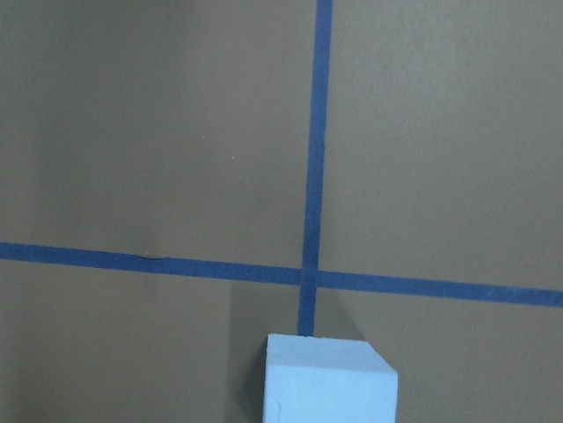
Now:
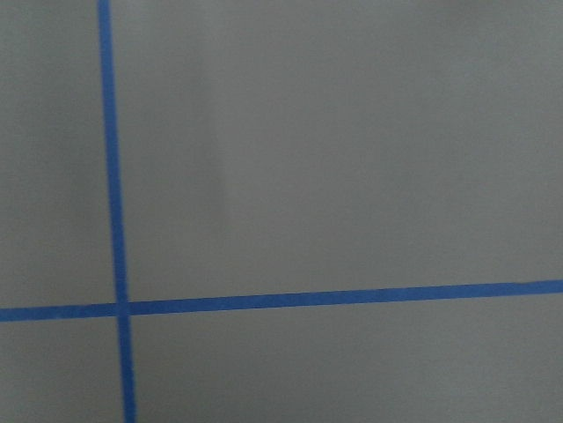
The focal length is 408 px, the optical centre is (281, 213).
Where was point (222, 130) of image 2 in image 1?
out of view
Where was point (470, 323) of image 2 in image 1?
[76, 300]
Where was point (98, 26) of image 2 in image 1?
out of view
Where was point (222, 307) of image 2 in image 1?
out of view
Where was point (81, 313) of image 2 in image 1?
out of view
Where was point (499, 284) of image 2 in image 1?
[122, 255]
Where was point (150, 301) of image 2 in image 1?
out of view
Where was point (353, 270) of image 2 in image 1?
out of view
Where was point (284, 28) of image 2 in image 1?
out of view
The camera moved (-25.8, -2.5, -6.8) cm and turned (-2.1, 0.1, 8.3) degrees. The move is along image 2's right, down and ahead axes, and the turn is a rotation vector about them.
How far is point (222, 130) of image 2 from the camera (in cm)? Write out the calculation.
Match in image 1: out of view, so can't triangulate
Estimated depth ≈ 31.6 cm
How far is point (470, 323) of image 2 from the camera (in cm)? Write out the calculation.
Match in image 1: (76, 300)
Lens distortion: small
With the camera's turn undone = (76, 300) rotated by (2.1, -0.1, -8.3) degrees = (90, 313)
Disparity in x = 90 - 470 = -380 px
Pixels from centre = 90 - 281 = -191 px
Depth = (focal length · move right - pixels from centre · move ahead) / disparity = (408 · (-25.8) - (-191) · (-6.8)) / (-380) = (-10526.4 - 1298.8) / (-380) = -11825.2 / (-380) = 31.1 cm
